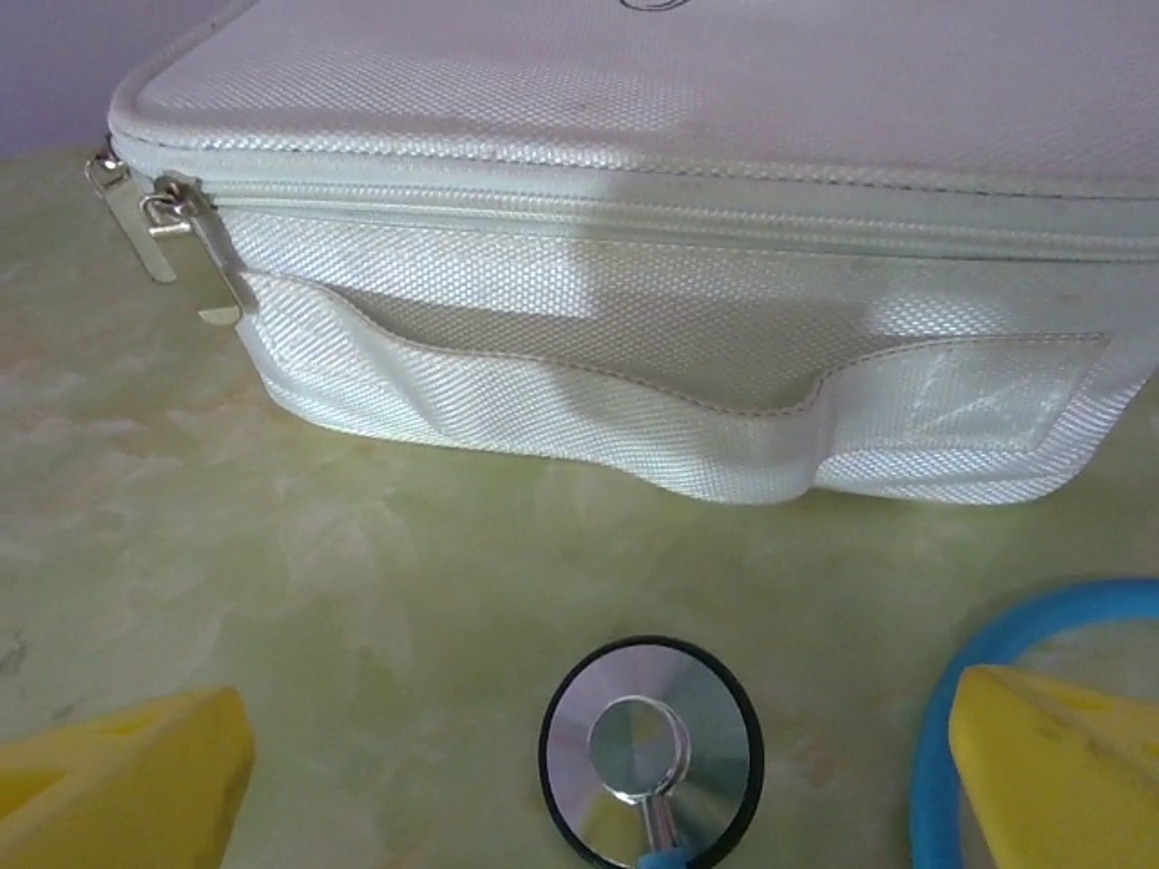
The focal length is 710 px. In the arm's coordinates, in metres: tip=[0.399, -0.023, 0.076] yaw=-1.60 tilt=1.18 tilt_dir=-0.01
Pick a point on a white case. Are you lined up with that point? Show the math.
White case: pixel (747, 252)
Going straight down, the gripper lands at: (614, 820)
Error right in the image ≈ 0.031 m
Error up in the image ≈ 0.077 m
Image right, in the arm's axes = (cos(yaw), sin(yaw)) = (cos(-1.60), sin(-1.60)) = (-0.029, -1.000)
Image up, in the arm's axes = (-sin(yaw), cos(yaw)) = (1.000, -0.029)
Move = error right · image right + error up · image up = 0.031 · (-0.029, -1.000) + 0.077 · (1.000, -0.029) = (0.076, -0.033) m
Goal = tip + move = (0.399, -0.023) + (0.076, -0.033) = (0.475, -0.056) m
Distance to move = √(0.076² + (-0.033)²) = 0.083 m
Lined up (within 0.02 m)? 0.083 ≥ 0.02, so no
